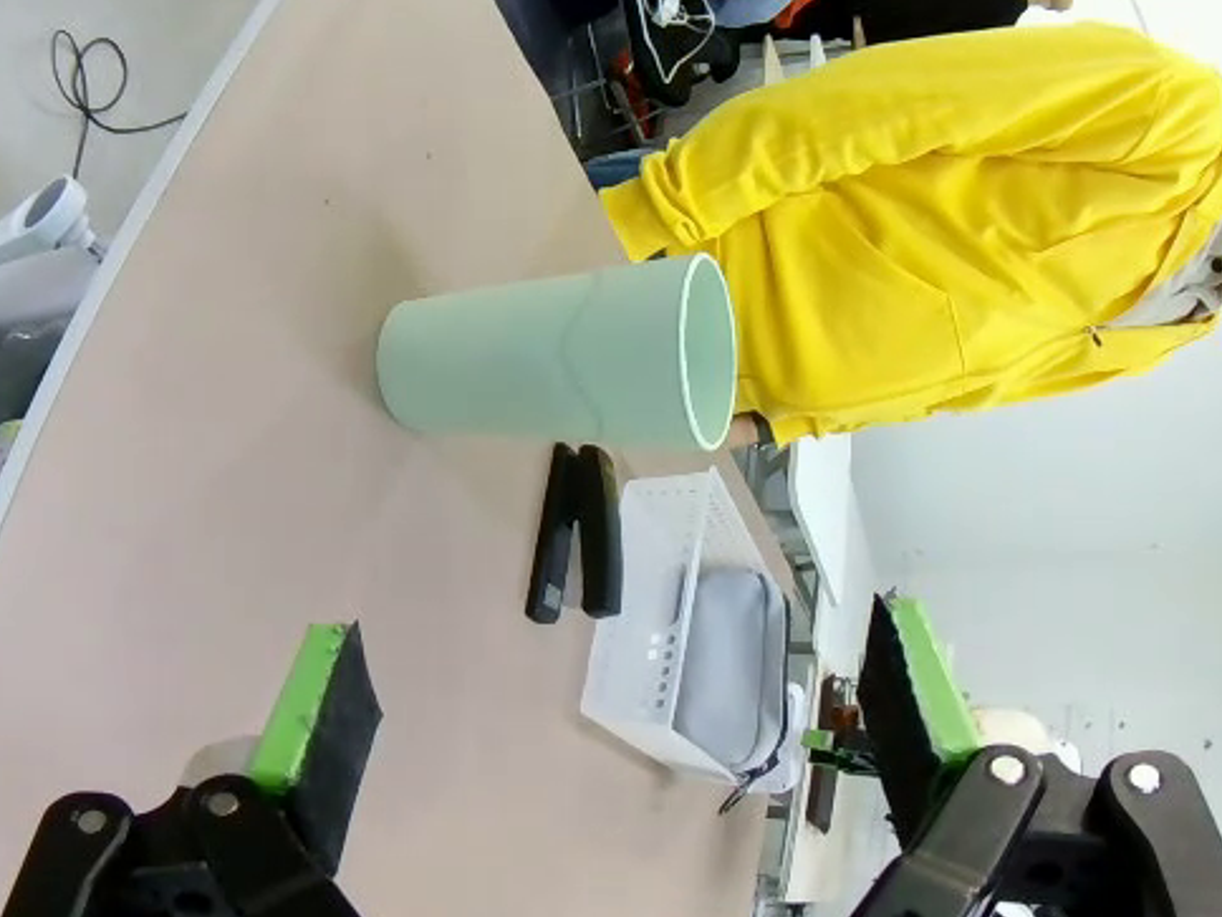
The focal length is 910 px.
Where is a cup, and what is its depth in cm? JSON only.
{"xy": [549, 349], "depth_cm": 39.3}
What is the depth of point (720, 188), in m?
0.82
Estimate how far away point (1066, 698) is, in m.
3.25
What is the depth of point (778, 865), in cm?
196.8
